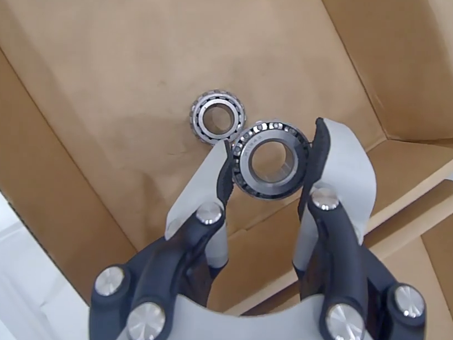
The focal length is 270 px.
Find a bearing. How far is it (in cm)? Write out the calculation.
Location: (270, 190)
Opposite edges: (270, 121), (270, 199)
Size in pixels = 199 − 121 = 78 px
True size ≈ 3.6 cm
Distance from the camera = focal length × true size / size in pixels = 270 × 3.6 / 78 = 12.5 cm
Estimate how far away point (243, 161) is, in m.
0.12
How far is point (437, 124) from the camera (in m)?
0.16
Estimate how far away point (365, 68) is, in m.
0.18
